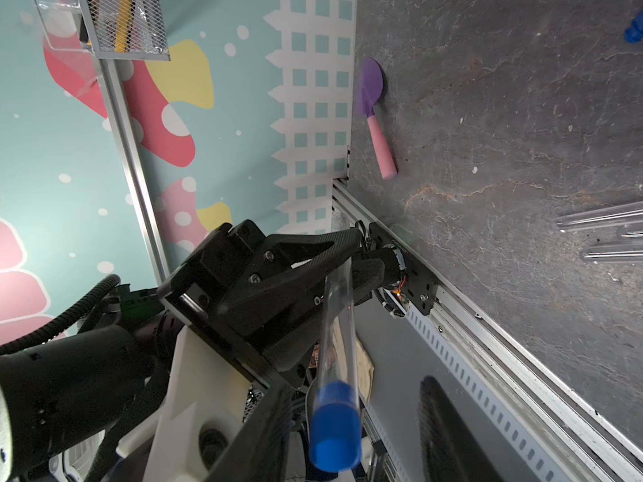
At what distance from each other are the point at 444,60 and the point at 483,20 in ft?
0.206

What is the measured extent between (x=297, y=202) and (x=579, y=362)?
0.614 metres

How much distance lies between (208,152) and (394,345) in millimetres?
530

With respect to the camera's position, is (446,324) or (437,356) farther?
(437,356)

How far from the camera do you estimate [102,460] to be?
0.368 feet

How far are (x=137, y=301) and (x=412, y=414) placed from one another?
0.550 metres

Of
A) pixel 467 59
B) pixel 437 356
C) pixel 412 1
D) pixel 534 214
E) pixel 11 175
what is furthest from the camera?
pixel 11 175

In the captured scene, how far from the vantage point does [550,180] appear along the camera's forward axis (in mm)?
260

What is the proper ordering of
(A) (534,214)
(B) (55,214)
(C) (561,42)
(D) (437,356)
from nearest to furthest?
(C) (561,42) < (A) (534,214) < (D) (437,356) < (B) (55,214)

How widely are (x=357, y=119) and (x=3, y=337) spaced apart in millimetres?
814

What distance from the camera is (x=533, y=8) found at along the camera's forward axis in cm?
25.1

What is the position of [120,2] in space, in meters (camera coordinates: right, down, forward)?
(-0.248, -0.278, 0.395)

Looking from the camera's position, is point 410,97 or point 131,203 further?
point 131,203

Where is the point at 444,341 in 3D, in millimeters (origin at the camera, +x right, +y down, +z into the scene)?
(191, 144, 441)

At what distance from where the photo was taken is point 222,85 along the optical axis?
23.35 inches

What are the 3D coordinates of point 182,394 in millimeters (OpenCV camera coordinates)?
(-50, 53, 116)

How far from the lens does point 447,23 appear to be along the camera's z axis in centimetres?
34.5

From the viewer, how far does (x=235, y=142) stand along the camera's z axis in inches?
25.42

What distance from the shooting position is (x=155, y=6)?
1.350 feet

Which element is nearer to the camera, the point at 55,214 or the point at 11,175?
the point at 11,175

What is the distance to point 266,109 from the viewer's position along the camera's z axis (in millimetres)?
639

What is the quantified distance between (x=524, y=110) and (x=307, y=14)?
48.7 centimetres

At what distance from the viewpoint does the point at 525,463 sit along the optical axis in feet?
1.100
